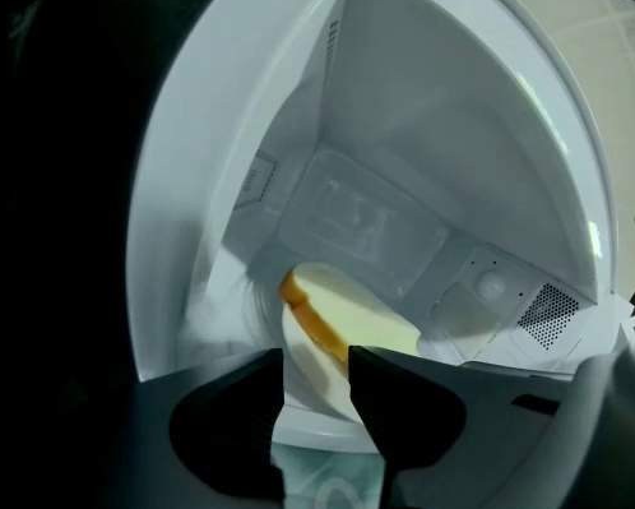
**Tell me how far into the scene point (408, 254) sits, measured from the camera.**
Depth: 320 millimetres.

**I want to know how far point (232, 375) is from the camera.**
I'd say 59 millimetres.

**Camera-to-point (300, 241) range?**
313 millimetres, roughly.

